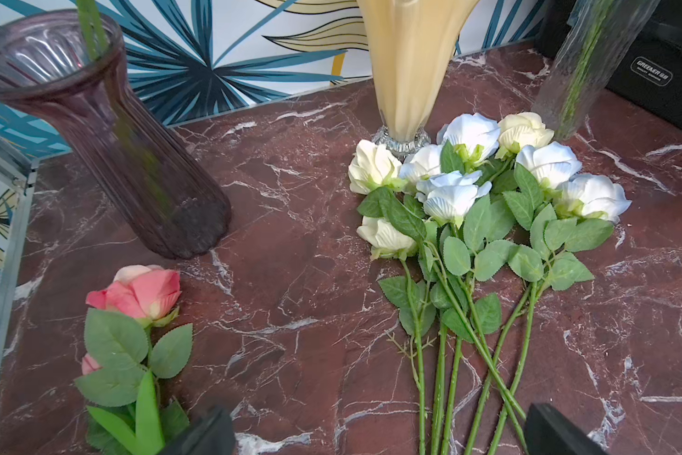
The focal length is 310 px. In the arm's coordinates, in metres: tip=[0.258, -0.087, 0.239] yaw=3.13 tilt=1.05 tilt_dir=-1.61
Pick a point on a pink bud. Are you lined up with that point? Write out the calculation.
Pink bud: at (90, 362)
Going straight down, the gripper lands at: (367, 444)
Gap right in the image ≈ -0.261 m
Gap up in the image ≈ 0.060 m
Image right, in the arm's axes = (cos(yaw), sin(yaw)) = (cos(3.13), sin(3.13)) = (-1.000, 0.012)
Image up, in the arm's axes = (-sin(yaw), cos(yaw)) = (-0.012, -1.000)
Move = gap right * image right + gap up * image up = -0.261 * (-1.000, 0.012) + 0.060 * (-0.012, -1.000) = (0.260, -0.063) m
Goal = tip + move = (0.258, -0.087) + (0.260, -0.063) = (0.518, -0.150) m
Distance to move = sqrt(0.260^2 + (-0.063)^2) = 0.268 m
Lined up (within 0.02 m)? 0.268 >= 0.02, so no
